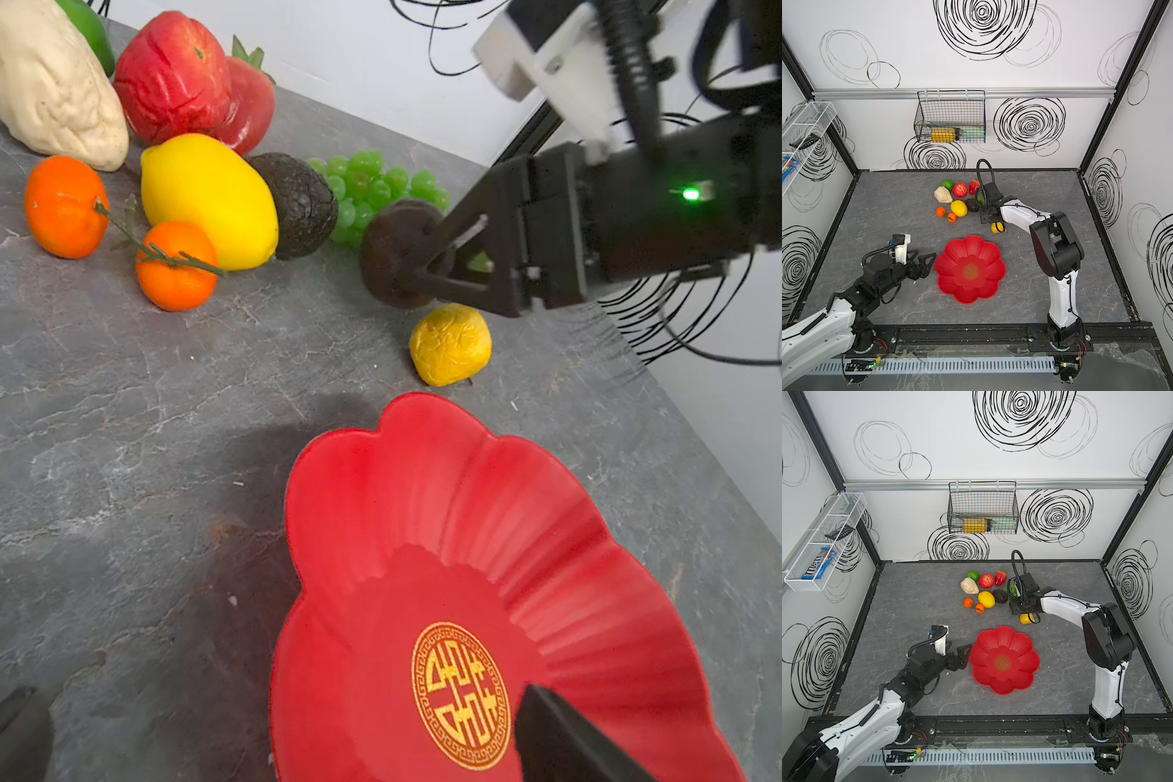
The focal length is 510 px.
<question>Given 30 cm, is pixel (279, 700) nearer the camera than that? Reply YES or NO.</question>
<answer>YES.</answer>
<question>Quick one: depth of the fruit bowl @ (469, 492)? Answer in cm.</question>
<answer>I'd say 29.6 cm.</answer>
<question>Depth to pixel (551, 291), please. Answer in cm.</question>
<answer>I'd say 25.9 cm.</answer>
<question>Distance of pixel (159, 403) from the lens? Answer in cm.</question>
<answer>About 23.1 cm.</answer>
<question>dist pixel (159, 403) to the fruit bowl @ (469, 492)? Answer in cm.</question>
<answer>Just about 17.4 cm.</answer>
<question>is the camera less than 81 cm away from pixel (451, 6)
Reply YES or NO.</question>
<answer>YES.</answer>
